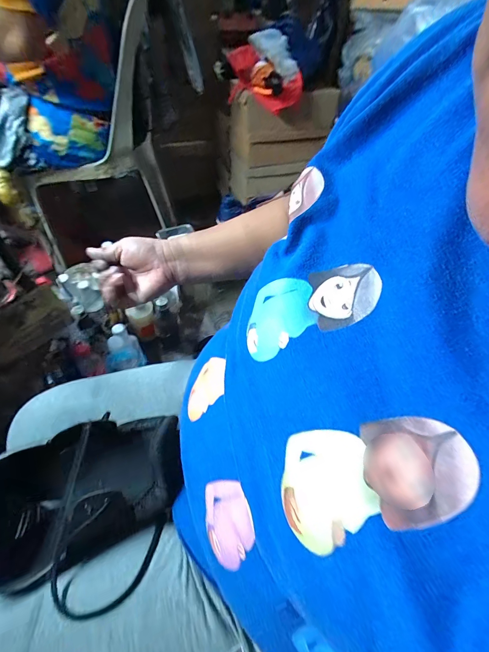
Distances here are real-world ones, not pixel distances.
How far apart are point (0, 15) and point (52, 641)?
87.1cm

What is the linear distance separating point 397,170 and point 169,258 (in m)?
0.287

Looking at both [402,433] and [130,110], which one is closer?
[402,433]

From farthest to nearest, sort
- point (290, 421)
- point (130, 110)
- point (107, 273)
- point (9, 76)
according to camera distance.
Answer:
point (130, 110), point (9, 76), point (107, 273), point (290, 421)

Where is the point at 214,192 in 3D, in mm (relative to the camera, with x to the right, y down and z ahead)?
(-154, -698, 1582)

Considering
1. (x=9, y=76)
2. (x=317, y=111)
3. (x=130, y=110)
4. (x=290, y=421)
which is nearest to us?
(x=290, y=421)

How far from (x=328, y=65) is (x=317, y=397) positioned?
3.862ft

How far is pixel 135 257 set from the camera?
393mm

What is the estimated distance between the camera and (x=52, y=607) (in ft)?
0.877

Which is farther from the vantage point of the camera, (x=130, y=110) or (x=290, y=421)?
(x=130, y=110)

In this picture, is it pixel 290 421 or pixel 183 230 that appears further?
pixel 183 230

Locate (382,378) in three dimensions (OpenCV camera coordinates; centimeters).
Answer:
(6.9, 2.6, 15.1)

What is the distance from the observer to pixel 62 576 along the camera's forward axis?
0.950ft

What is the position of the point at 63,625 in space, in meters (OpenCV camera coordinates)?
(-0.153, 0.254, 0.258)

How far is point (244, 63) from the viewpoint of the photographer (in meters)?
0.900

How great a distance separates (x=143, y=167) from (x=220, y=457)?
978 millimetres

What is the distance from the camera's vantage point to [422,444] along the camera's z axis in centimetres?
13.3

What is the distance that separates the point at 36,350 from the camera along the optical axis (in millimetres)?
558

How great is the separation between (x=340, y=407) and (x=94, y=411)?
325mm

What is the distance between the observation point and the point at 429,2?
0.541 meters

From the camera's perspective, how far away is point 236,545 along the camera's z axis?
0.202 m

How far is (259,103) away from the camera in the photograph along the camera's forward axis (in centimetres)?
88.1

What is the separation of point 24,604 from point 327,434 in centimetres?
32.9
